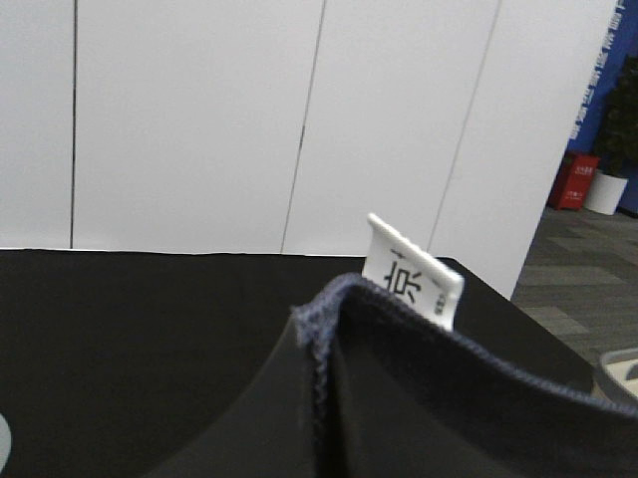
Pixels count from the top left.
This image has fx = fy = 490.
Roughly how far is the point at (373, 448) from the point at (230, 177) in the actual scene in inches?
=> 35.6
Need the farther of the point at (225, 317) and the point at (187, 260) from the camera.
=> point at (187, 260)
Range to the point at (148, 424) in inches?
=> 21.7
